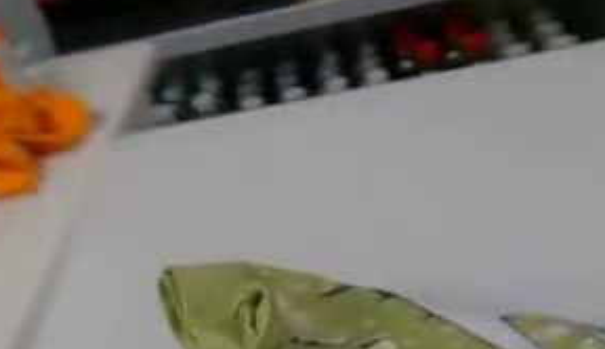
Of the spot at (1, 337) and the spot at (318, 83), the camera is closer to the spot at (1, 337).
Comparing the spot at (385, 30) and the spot at (433, 234), the smaller distance from the camera belongs to the spot at (433, 234).
The spot at (547, 228) is at a depth of 422 mm.
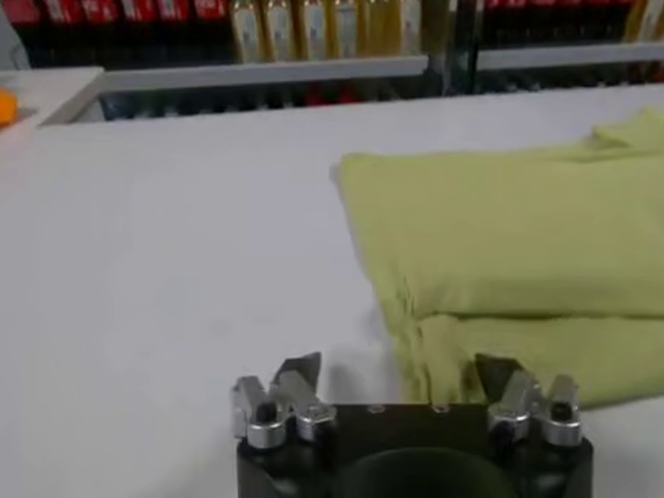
Of the shirt at (575, 236) and the spot at (115, 437), the camera is closer to the spot at (115, 437).
Comparing the spot at (446, 102) and the spot at (321, 380), the smaller distance from the camera belongs to the spot at (321, 380).
The spot at (644, 30) is at a depth of 1044 mm.
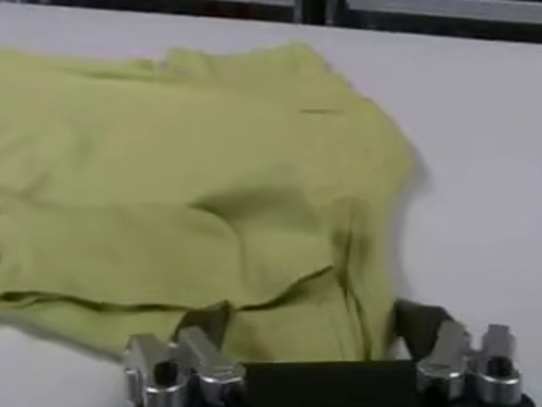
Of the spot at (297, 318) and the shirt at (100, 180), the camera is closer to the spot at (297, 318).
Comparing the spot at (223, 183) and the spot at (241, 286), the smaller distance from the camera belongs to the spot at (241, 286).
The spot at (458, 149) is at a depth of 374 mm.
